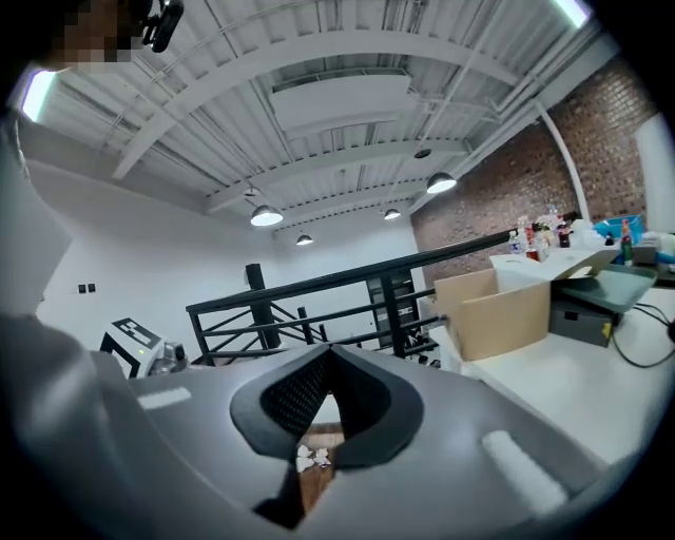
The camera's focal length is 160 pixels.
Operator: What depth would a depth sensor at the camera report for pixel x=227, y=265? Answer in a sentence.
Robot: It's 3.22 meters away.
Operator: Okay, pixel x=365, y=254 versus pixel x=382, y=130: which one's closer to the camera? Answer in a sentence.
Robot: Pretty sure it's pixel x=382, y=130.
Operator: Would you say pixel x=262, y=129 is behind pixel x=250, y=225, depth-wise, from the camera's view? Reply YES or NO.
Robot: NO
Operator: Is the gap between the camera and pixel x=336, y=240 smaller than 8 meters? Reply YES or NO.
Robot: YES
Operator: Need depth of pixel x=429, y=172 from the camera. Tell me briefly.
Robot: About 3.83 meters.
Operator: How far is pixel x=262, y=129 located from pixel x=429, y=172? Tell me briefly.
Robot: Straight line: 4.44 meters.
